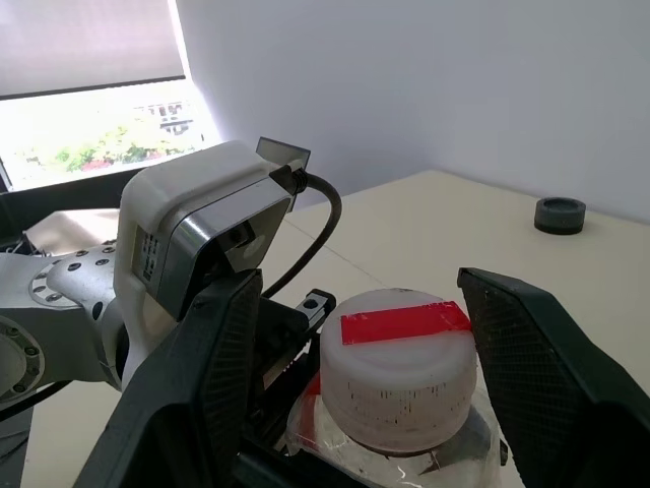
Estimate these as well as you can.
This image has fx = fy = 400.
> Distance of the white cap at pixel (398, 371) relative to point (143, 201)? In centimeters, please. No need to be exact. Don't use digits.
eight centimetres
> Find the distance between the white cap at pixel (398, 371) and the camera. In centimeters, please. No need to be exact. Don't use digits.
nine centimetres
> Camera distance of point (143, 201)? In centimeters, please. No need to be exact. Don't use digits.
eleven centimetres
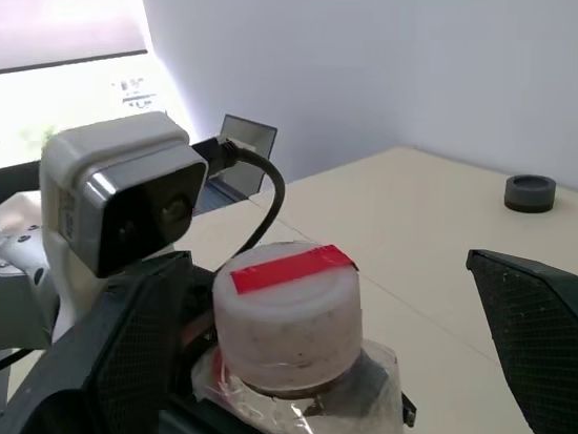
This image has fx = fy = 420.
> Distance of point (542, 197) relative to point (308, 303)? In centimeters, please. No need to be exact. Don't use digits.
fifty-five centimetres
> Find the distance between point (542, 197) and the camera. In centimeters, please. No need to be exact. Don't use digits.
fifty-three centimetres
> Camera distance of the cap at pixel (288, 307)? In centimeters, please. No need to be exact. Don't use digits.
nine centimetres
